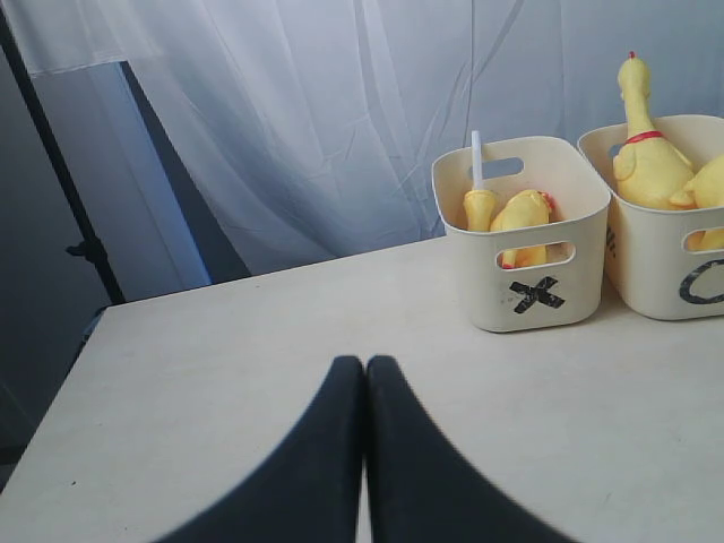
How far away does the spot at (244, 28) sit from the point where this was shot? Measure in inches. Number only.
33.8
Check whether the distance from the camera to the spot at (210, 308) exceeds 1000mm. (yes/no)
no
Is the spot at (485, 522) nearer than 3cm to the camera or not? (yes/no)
no
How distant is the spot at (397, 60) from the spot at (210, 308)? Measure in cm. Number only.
46.9
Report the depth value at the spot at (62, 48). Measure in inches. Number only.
35.2
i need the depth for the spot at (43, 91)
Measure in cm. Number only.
104.2
